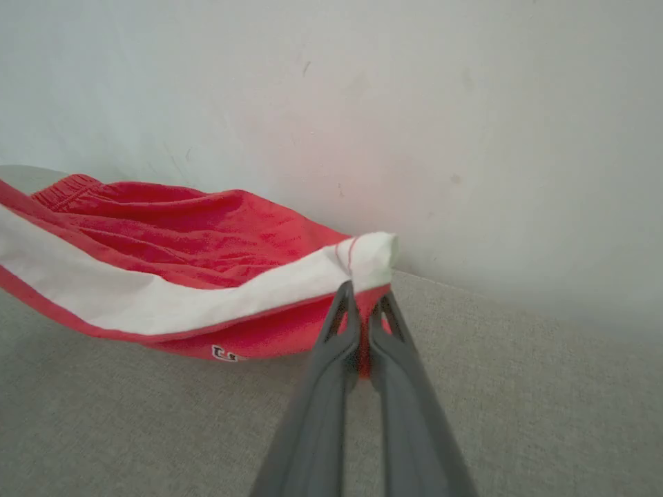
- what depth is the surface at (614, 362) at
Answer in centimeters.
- Roughly 22.5 centimeters.
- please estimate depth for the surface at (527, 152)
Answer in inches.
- Roughly 10.2 inches.
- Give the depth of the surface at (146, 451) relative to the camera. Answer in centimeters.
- Roughly 19.4 centimeters.
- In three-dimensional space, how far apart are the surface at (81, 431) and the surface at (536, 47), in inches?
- Roughly 14.6 inches.
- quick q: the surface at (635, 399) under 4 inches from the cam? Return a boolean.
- False
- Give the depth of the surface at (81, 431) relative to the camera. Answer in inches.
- Roughly 8.0 inches.
